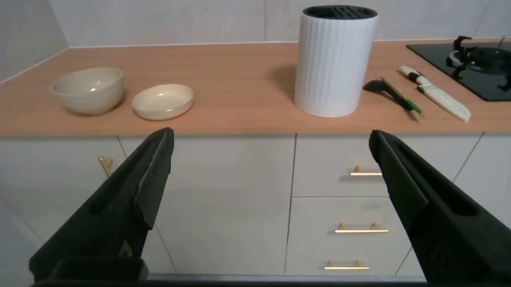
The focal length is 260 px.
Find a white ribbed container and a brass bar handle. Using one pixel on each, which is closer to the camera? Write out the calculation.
White ribbed container: at (336, 40), depth ≈ 44.1 cm
Brass bar handle: at (375, 229), depth ≈ 71.5 cm
Comparison: 44.1 < 71.5
Answer: white ribbed container
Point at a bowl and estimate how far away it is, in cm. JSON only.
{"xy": [98, 98], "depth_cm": 52.1}
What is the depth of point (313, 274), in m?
0.91
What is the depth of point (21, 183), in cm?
64.4
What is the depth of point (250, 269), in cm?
88.8
